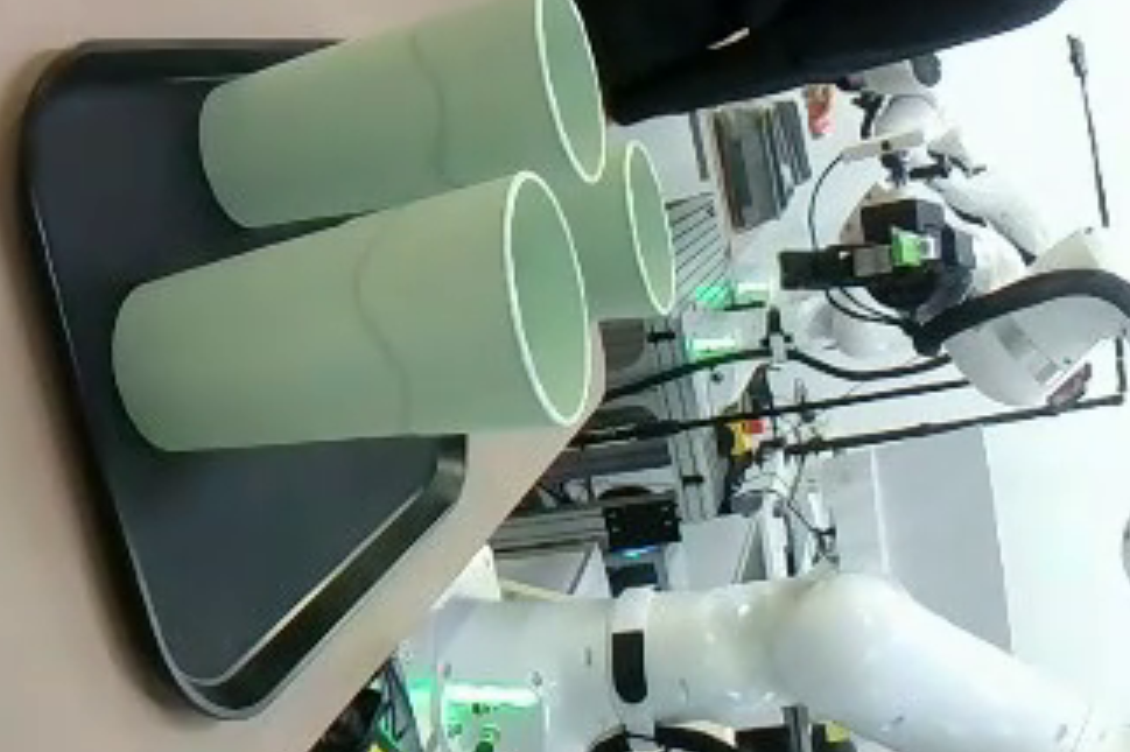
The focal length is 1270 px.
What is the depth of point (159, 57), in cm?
47.2
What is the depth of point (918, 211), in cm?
93.1
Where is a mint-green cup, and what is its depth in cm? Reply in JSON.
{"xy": [470, 96], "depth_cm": 46.8}
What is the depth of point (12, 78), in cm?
40.7
